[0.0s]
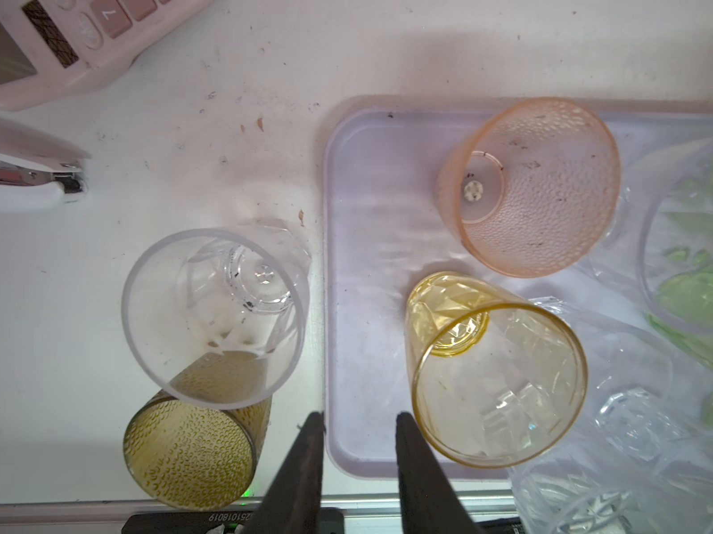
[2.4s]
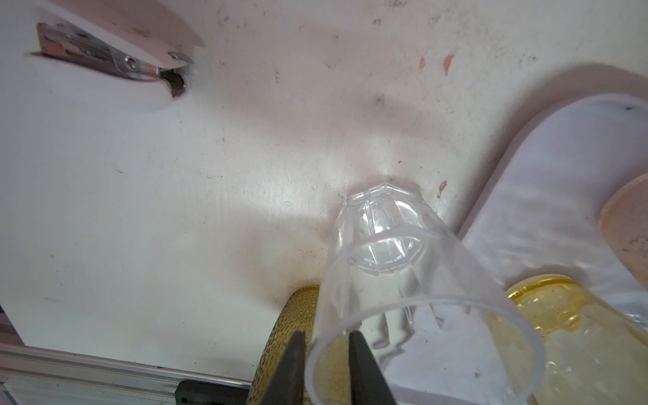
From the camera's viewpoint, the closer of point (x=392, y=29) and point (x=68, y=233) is point (x=392, y=29).
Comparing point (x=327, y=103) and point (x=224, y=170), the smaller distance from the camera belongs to point (x=327, y=103).
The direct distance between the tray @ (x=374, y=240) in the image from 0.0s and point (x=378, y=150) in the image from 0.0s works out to 2 inches.
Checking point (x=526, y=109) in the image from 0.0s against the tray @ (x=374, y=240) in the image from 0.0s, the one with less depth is point (x=526, y=109) in the image from 0.0s.
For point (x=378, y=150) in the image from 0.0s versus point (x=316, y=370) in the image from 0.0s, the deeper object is point (x=316, y=370) in the image from 0.0s.
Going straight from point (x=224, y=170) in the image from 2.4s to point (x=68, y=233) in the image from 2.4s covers 5 inches.
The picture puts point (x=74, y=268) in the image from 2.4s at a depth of 8 inches.
